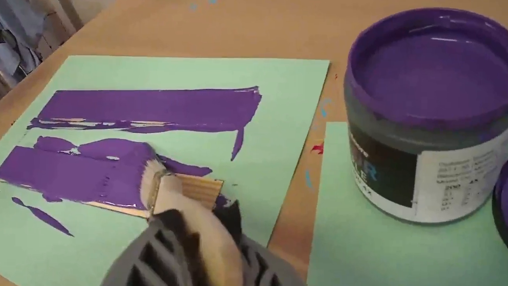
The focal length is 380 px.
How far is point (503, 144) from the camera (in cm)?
13.2
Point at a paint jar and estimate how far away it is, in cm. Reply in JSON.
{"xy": [436, 80], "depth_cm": 15.0}
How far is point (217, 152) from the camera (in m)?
0.249
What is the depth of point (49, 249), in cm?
24.2
